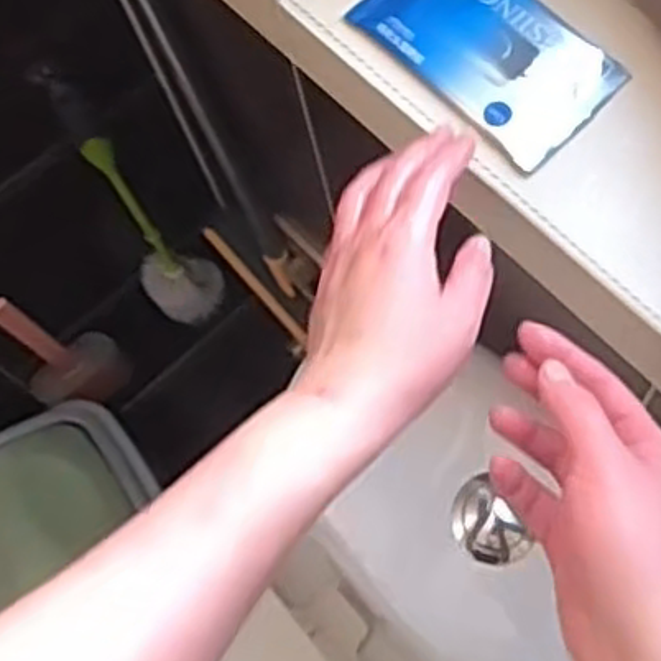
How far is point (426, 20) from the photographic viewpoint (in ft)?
1.864

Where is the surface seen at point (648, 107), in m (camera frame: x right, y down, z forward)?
(0.186, -0.129, 0.573)

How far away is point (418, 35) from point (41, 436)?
2.458ft

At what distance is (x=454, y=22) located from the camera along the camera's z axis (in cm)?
56.5

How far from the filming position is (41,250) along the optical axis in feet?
3.789

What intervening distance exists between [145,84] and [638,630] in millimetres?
826

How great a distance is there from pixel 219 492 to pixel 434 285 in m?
0.125

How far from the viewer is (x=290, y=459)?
16.34 inches

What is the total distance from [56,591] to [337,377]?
0.124 m

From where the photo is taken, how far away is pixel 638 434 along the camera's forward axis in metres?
0.440

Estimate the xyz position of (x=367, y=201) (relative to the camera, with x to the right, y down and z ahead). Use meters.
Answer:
(0.018, -0.062, 0.494)

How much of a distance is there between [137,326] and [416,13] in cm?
82.2

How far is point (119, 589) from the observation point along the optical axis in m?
0.396

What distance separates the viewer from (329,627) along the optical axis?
0.998 meters

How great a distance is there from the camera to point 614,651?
1.294ft

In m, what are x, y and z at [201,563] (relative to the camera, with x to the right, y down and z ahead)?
(-0.043, 0.079, 0.394)

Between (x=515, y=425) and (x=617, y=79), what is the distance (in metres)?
0.207

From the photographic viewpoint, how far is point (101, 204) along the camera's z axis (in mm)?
1171
